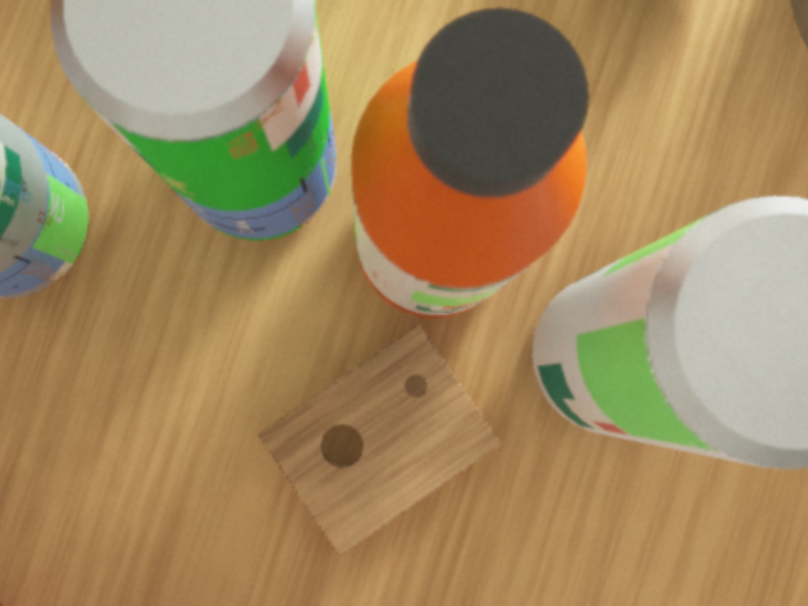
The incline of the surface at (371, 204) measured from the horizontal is 69 deg.
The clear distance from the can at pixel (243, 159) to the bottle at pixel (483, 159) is 1.2 cm.
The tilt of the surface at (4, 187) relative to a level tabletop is 90 deg.
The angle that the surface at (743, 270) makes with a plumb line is 90 deg.
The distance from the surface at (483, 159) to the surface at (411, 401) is 15.1 cm.
